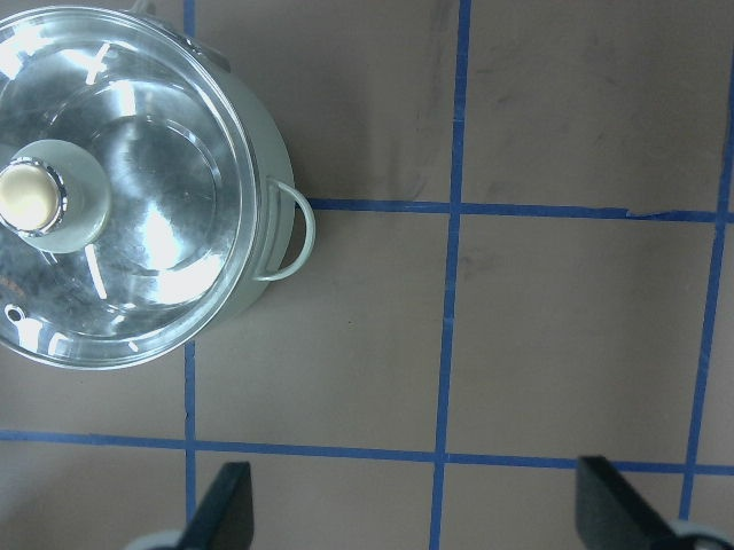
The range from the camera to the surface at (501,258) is 48.0 centimetres.
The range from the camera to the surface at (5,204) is 29.0 centimetres.
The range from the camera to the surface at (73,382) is 51.2 centimetres.
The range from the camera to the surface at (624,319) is 48.3 centimetres.
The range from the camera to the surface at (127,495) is 52.5 centimetres.
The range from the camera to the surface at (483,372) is 49.4 centimetres.
